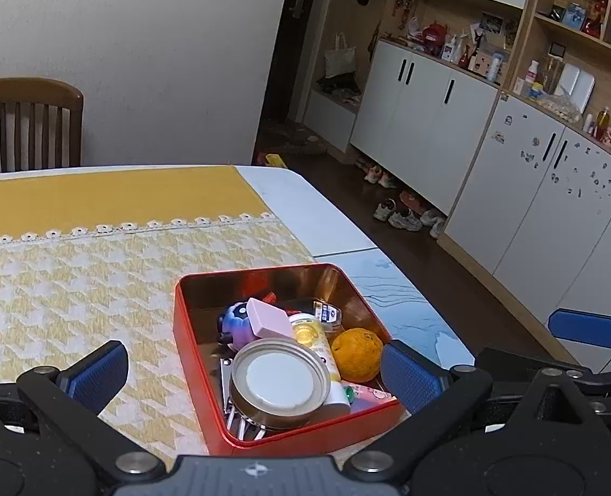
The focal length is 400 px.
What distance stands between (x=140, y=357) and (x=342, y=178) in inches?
97.42

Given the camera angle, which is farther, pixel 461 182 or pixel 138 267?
pixel 461 182

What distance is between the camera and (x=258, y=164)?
1.901 m

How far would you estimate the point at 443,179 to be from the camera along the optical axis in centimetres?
219.3

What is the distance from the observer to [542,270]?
5.685ft

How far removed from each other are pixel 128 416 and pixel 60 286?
183mm

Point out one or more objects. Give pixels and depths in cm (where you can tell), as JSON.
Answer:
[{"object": "yellow-and-white can", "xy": [315, 344], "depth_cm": 35.3}, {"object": "red tin box", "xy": [195, 347], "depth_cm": 30.3}, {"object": "small jar", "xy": [328, 312]}, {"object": "purple toy", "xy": [239, 320], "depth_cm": 35.2}, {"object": "round metal lid", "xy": [278, 379], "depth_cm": 29.2}, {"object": "pink block", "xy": [270, 318], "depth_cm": 35.4}]

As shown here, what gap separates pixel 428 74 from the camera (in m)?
2.132

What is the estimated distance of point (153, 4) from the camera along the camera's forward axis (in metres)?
1.014

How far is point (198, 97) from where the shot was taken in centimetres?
129.5

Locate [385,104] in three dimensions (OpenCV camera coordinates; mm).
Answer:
(537, -932, 2470)

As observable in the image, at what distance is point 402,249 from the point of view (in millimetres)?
2138

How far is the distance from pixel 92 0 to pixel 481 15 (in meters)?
2.224

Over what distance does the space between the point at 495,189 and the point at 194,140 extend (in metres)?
1.498

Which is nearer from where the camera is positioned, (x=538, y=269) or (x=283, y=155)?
(x=538, y=269)

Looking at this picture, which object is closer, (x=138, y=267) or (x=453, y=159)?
(x=138, y=267)

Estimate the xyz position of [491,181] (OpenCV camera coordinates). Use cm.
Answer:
(98.2, -34.4, 191.9)

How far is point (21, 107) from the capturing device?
934 millimetres
